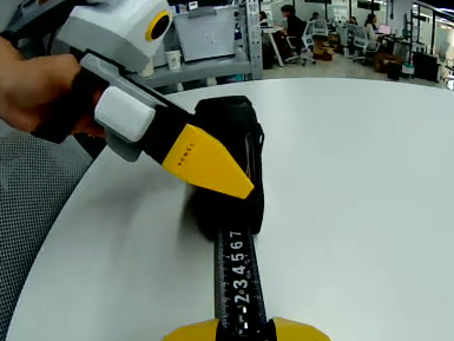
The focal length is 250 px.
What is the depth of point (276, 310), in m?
0.138
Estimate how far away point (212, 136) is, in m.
0.155
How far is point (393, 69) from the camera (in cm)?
348.4
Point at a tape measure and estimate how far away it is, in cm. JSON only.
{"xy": [239, 305], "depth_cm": 12.2}
